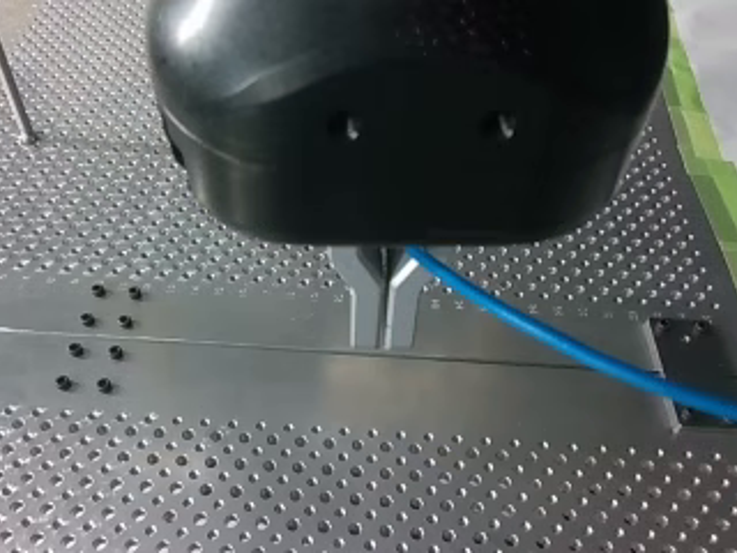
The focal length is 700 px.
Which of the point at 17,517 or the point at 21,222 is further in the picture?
the point at 21,222

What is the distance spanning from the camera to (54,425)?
48.2 cm

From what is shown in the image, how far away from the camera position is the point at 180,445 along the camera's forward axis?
0.478 metres

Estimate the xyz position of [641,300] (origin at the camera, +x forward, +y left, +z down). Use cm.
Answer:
(59.6, -22.6, 2.0)

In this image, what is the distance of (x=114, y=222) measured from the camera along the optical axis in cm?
62.0

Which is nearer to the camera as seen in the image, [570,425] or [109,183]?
[570,425]

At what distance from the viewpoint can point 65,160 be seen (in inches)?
26.57

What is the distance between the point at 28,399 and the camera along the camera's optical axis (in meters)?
0.494

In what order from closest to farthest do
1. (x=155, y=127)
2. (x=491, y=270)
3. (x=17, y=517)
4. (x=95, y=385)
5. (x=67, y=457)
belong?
(x=17, y=517) < (x=67, y=457) < (x=95, y=385) < (x=491, y=270) < (x=155, y=127)

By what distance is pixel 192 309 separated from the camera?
0.559m

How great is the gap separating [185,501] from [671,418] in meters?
0.349

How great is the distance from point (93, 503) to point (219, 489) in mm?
82

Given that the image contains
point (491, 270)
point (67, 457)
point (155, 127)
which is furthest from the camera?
point (155, 127)

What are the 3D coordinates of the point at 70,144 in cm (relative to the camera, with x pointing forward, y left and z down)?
(69.2, 29.8, -13.3)

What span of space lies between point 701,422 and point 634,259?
0.542 ft

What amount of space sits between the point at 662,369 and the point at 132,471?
396 millimetres

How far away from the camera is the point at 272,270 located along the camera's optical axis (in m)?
0.594

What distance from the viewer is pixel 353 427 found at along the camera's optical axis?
1.630 ft

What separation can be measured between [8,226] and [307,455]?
0.349 meters

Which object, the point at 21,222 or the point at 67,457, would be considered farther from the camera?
the point at 21,222

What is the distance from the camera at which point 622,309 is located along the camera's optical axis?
0.588m

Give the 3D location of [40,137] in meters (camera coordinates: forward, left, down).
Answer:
(0.694, 0.330, -0.140)

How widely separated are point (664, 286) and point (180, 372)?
406 millimetres
